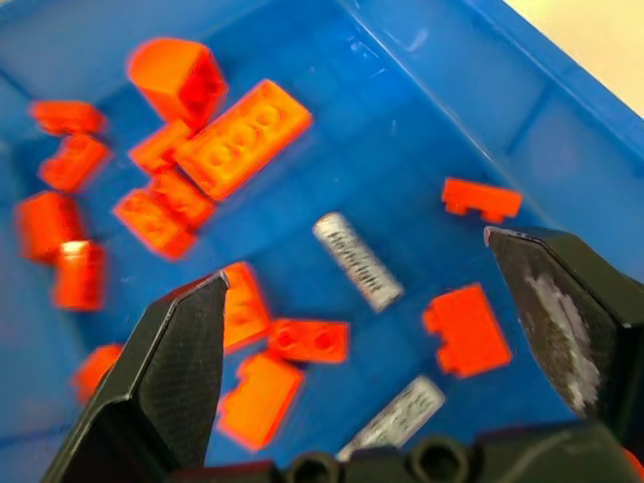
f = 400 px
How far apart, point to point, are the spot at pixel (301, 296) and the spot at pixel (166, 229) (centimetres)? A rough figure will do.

7 centimetres

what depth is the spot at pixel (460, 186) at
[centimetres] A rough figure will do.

18 centimetres

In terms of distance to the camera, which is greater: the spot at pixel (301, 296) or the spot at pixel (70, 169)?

The spot at pixel (70, 169)

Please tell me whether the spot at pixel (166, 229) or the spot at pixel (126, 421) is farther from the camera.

The spot at pixel (166, 229)

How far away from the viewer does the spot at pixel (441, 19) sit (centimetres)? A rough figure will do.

17 centimetres

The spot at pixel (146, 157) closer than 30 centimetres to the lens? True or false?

True

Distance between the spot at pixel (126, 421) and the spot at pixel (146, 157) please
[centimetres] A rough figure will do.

16 centimetres

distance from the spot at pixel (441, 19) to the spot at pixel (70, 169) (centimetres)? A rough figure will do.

19 centimetres

